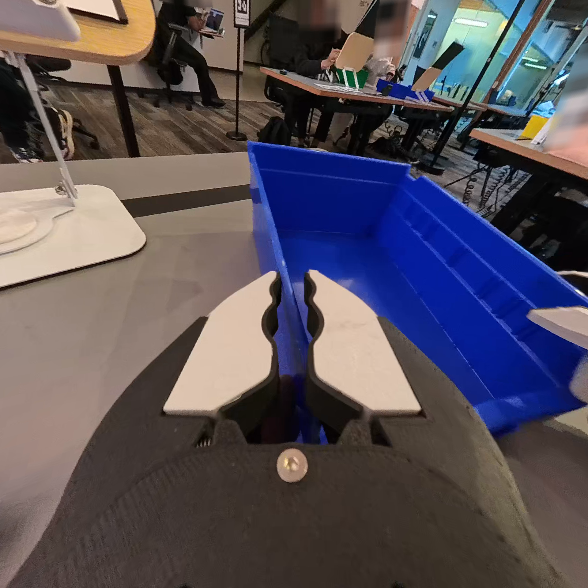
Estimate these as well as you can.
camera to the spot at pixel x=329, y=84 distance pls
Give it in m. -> 2.123m
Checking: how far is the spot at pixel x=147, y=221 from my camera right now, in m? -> 0.304m
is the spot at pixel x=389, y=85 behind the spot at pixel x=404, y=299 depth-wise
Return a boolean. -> true
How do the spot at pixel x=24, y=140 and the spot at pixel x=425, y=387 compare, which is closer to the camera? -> the spot at pixel x=425, y=387
